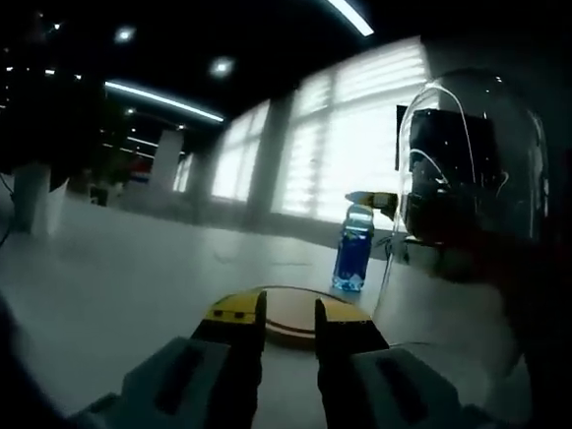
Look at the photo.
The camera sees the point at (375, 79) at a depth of 1.59 m.
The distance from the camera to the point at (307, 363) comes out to 0.16 m.
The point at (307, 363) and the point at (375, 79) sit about 2.22 m from each other.
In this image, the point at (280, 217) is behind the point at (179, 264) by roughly 1.94 m.
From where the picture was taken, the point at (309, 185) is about 2.07 m away.
